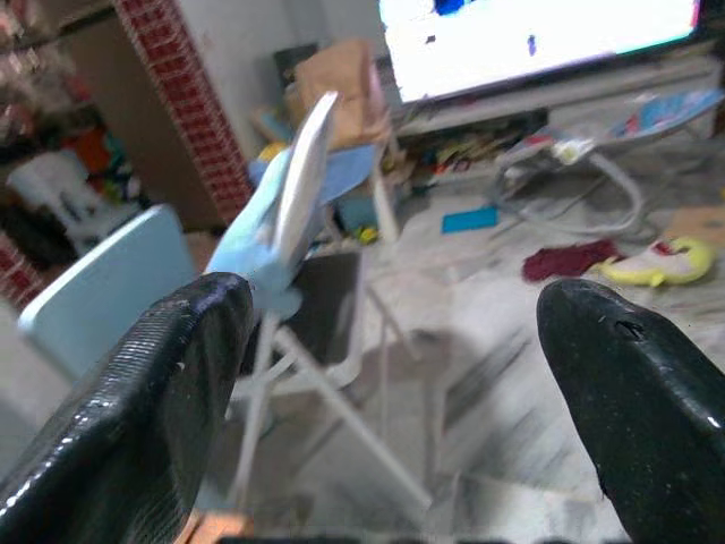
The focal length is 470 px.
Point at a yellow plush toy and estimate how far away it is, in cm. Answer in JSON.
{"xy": [683, 260], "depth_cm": 112.8}
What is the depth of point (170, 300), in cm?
7.9
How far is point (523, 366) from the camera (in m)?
1.09
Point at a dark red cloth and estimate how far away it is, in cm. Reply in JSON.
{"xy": [570, 261], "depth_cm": 135.4}
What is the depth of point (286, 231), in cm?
59.2
